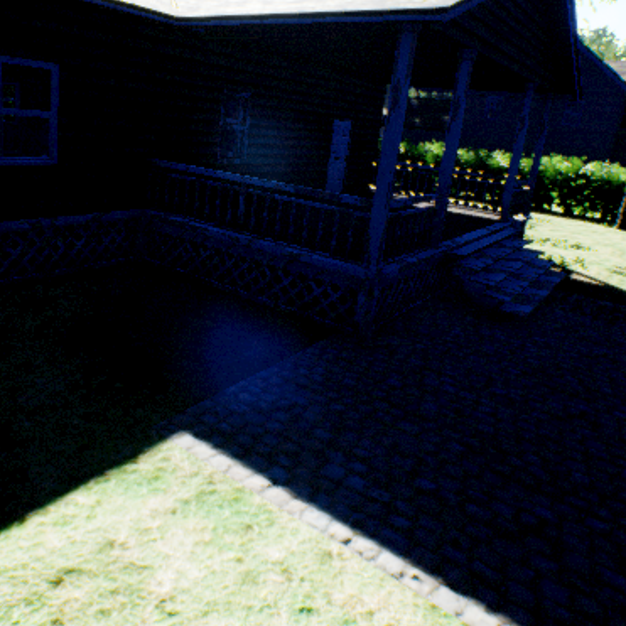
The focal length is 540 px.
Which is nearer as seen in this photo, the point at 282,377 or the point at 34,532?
the point at 34,532

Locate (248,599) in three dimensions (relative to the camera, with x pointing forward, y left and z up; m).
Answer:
(3.78, 0.45, -1.84)

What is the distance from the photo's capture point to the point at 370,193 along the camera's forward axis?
17566 mm

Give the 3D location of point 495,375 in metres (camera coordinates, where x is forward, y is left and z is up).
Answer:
(7.75, -2.38, -0.77)

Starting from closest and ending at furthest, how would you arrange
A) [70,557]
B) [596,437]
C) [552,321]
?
[70,557] → [596,437] → [552,321]

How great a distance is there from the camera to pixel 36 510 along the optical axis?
4.12 m

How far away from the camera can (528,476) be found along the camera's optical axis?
5.64 m

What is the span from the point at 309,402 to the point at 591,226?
21092mm

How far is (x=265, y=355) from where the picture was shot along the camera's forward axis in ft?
23.9

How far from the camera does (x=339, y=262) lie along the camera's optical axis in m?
8.12

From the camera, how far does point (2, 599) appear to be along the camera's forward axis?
11.2ft

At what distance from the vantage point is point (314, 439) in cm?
562

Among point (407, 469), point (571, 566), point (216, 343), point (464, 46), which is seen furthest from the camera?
point (464, 46)

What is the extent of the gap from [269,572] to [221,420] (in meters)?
1.88

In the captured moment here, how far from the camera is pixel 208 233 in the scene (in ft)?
30.1

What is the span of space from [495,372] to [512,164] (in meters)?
7.65

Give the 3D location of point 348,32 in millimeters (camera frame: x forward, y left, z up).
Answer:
(8138, -545, 4453)

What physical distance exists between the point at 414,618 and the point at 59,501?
268cm

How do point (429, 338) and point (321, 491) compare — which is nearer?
point (321, 491)

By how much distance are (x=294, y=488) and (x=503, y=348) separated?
502 centimetres

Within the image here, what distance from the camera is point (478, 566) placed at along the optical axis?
4.44 meters

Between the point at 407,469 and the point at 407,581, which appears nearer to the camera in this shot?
the point at 407,581

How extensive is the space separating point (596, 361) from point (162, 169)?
8.14 meters
